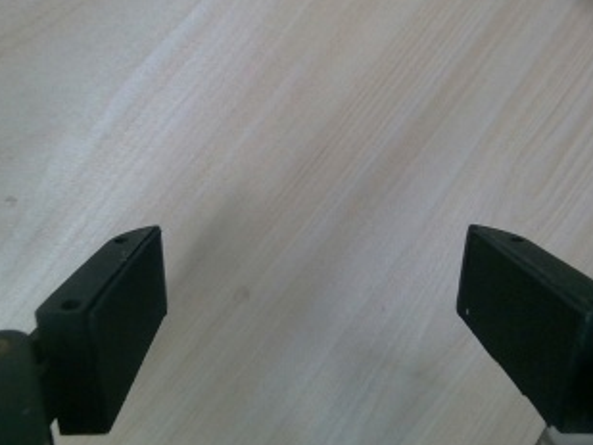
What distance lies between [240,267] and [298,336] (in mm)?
35

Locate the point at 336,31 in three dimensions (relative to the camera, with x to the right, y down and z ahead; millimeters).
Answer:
(16, -76, 167)

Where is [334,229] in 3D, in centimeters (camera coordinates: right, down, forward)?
(1.5, 0.3, 16.6)

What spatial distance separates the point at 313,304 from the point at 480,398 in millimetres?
89

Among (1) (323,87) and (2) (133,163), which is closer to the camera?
(2) (133,163)

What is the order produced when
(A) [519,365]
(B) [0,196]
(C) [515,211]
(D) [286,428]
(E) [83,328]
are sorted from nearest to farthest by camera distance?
(E) [83,328], (A) [519,365], (B) [0,196], (D) [286,428], (C) [515,211]

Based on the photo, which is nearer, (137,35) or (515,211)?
(137,35)

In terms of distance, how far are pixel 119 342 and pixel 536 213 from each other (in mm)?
188

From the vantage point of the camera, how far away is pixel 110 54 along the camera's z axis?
14.2 cm

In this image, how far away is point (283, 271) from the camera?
159mm

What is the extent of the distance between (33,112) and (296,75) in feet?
0.310

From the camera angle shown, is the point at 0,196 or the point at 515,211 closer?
the point at 0,196

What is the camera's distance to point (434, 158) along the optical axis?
0.180 meters

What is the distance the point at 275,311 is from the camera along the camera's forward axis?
0.158 metres

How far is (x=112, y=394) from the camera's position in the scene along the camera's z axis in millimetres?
70

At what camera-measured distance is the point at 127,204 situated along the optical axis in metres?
0.143

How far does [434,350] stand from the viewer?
0.179m

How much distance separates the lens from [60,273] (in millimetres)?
136

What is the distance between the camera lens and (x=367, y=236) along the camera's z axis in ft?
0.557

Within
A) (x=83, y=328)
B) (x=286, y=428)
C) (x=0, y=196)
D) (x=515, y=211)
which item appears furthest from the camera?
(x=515, y=211)

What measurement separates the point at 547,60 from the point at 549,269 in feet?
0.527

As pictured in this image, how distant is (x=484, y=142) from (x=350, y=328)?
0.101m

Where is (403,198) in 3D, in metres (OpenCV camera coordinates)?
(0.044, -0.010, 0.175)
